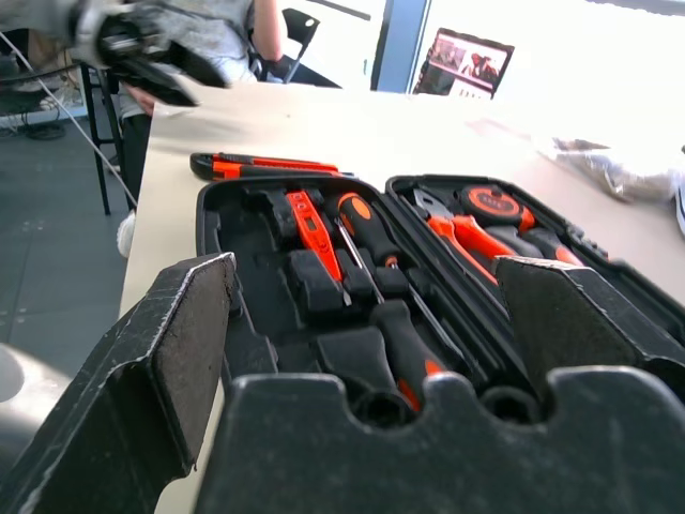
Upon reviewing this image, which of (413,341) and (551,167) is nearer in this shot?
(413,341)

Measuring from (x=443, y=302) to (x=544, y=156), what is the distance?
0.458 meters

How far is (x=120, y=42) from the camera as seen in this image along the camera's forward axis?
386 millimetres

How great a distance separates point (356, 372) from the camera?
195 mm

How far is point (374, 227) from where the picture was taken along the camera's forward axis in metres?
0.301

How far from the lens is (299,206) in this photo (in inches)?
12.29

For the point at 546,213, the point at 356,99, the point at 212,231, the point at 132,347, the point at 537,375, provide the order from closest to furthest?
the point at 132,347 < the point at 537,375 < the point at 212,231 < the point at 546,213 < the point at 356,99

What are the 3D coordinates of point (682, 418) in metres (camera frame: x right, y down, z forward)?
(0.039, 0.018, 0.046)

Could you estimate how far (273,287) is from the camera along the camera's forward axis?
0.830 feet

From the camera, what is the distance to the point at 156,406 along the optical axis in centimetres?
6.0

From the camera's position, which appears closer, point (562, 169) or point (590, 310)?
point (590, 310)

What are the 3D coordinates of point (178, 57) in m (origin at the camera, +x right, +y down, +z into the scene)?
(-0.165, -0.206, 0.433)

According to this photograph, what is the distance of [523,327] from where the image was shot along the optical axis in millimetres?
88

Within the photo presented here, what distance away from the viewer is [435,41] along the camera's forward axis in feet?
4.011

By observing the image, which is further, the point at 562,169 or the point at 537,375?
the point at 562,169

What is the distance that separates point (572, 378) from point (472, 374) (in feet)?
0.549

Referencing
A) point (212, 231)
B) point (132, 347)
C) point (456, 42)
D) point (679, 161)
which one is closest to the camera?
point (132, 347)

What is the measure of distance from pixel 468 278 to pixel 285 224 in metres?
0.128

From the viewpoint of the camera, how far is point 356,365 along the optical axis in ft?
0.650

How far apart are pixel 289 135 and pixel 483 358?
0.347 m

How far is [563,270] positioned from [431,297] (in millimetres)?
182

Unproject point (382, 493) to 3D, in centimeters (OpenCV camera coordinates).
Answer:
(0.4, 2.3, 4.0)
